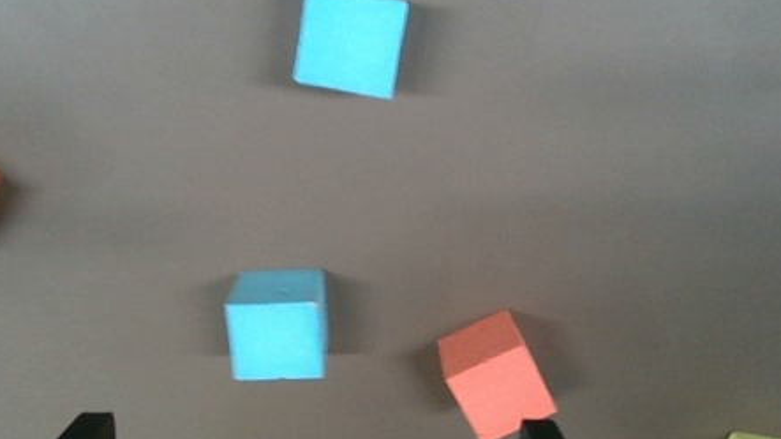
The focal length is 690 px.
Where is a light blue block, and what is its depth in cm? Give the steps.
Location: (277, 325)
Endpoints: (276, 270), (276, 379)
Size in the image = 379 - 270 = 109 px
Actual size ≈ 7.9 cm
Distance = focal length · actual size / size in the image = 690 · 7.9 / 109 = 50.0 cm
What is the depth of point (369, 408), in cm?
55.4
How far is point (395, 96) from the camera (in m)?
0.481
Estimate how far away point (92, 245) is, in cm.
51.4
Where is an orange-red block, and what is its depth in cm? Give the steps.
Location: (498, 372)
Endpoints: (453, 396), (534, 358)
Size in the image = √((534 - 453)² + (396 - 358)²) = 89 px
Actual size ≈ 6.3 cm
Distance = focal length · actual size / size in the image = 690 · 6.3 / 89 = 48.8 cm
